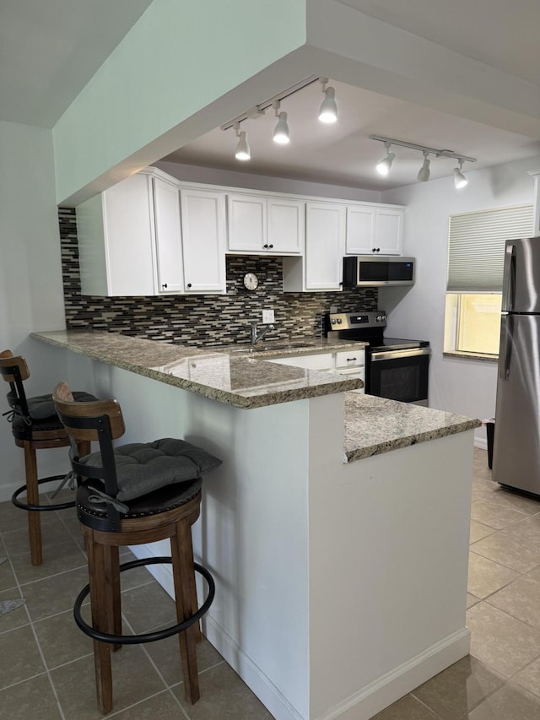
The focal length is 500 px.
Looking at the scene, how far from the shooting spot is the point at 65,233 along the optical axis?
3.52m

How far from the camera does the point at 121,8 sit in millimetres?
1896

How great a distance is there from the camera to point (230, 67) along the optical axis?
1515mm

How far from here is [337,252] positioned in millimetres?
4609

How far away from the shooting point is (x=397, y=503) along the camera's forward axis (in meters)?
1.65

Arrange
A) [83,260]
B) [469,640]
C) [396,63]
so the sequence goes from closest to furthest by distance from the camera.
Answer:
[396,63]
[469,640]
[83,260]

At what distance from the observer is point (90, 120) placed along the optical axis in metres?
2.63

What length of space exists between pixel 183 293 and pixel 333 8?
99.6 inches

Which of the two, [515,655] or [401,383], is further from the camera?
[401,383]

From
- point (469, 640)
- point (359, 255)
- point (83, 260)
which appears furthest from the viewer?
point (359, 255)

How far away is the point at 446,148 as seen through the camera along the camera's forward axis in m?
3.61

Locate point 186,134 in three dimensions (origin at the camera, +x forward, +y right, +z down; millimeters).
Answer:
(1945, -326, -885)

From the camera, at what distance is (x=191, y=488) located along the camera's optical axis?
164 cm

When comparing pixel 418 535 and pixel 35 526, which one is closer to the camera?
pixel 418 535

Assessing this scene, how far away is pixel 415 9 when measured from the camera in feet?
5.15

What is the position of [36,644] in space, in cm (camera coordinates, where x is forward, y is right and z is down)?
(203, -95, 116)

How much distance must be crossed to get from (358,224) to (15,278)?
2988 mm

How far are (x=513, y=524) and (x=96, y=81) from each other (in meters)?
3.44

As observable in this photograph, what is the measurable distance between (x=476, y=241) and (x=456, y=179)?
0.79 meters

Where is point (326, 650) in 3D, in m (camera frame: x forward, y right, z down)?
(1.51, 0.17, 0.89)

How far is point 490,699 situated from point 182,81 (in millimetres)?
2418

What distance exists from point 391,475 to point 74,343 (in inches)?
69.6

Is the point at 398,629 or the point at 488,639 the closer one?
the point at 398,629
